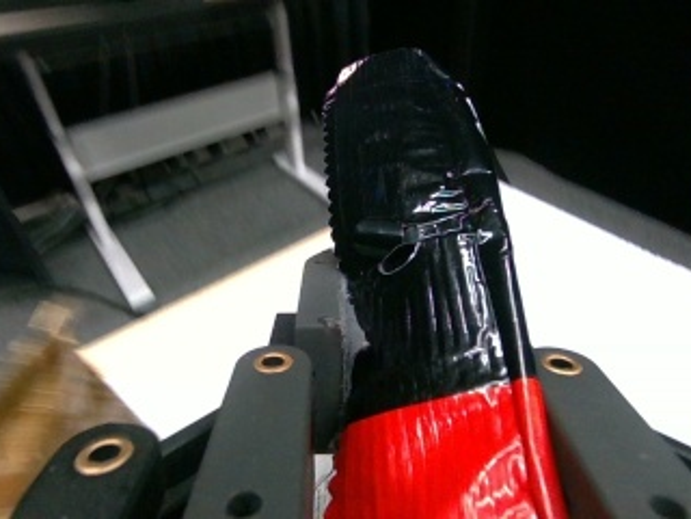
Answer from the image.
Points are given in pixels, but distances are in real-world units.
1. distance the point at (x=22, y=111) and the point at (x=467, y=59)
1.42 m.
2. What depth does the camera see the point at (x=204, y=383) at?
0.33 m.
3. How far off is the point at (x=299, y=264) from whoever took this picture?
0.43 m.
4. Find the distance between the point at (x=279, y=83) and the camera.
1.66 m.
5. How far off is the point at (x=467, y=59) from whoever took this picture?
1.31 m.
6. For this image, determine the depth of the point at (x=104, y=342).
0.36 m.
